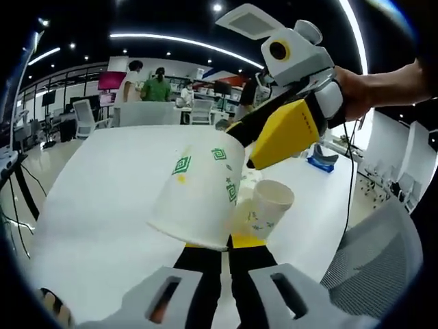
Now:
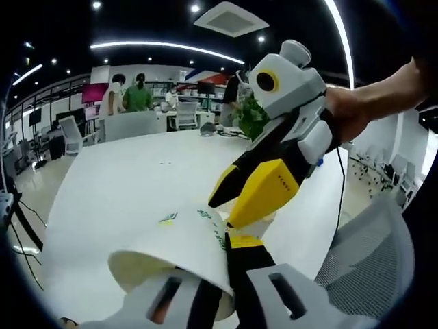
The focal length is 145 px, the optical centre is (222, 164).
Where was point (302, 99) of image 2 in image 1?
moved
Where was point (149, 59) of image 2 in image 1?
[168, 54]
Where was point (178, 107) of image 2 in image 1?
[193, 104]
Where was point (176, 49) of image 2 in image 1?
[195, 46]
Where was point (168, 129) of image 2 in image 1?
[181, 124]
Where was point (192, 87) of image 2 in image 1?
[209, 86]
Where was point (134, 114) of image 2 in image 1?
[151, 103]
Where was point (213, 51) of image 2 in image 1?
[232, 52]
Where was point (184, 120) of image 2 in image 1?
[198, 117]
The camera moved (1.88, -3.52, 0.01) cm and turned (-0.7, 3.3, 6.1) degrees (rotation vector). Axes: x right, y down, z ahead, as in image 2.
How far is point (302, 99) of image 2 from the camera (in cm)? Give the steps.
Match in image 1: it moved, so can't triangulate
Estimated depth ~ 11.4 cm
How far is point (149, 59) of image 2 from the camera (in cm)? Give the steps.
Match in image 1: (168, 54)
Lens distortion: too large to triangulate
Estimated depth ~ 346.9 cm
